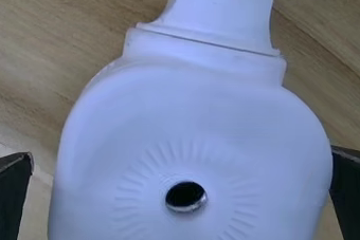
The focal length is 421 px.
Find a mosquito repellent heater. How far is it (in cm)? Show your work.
Position in the image: (190, 195)
Endpoints: (83, 93), (326, 136)
Apparent size = √((326 − 83)² + (136 − 93)²) = 247 px
Physical size ≈ 5.0 cm
Distance from the camera = focal length × physical size ÷ apparent size = 421 × 5.0 ÷ 247 = 8.5 cm
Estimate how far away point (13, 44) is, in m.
0.12
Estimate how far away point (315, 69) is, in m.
0.12
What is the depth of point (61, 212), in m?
0.09
